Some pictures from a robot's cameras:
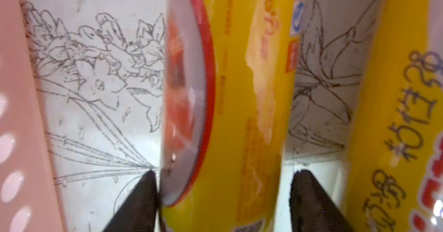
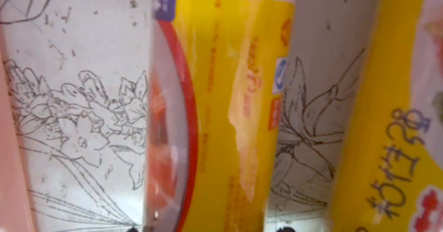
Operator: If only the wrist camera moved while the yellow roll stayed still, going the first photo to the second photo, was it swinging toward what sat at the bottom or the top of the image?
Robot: the top
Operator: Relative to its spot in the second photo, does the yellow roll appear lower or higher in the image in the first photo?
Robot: higher
